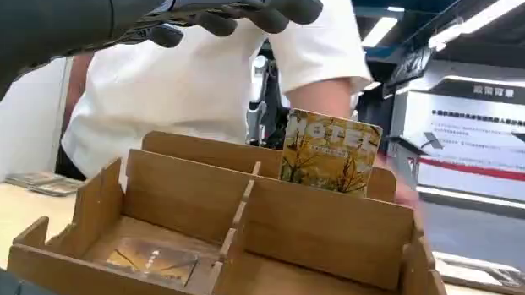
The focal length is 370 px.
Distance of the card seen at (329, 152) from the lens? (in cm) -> 22.2 centimeters
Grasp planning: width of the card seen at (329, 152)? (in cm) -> 5.4 centimeters
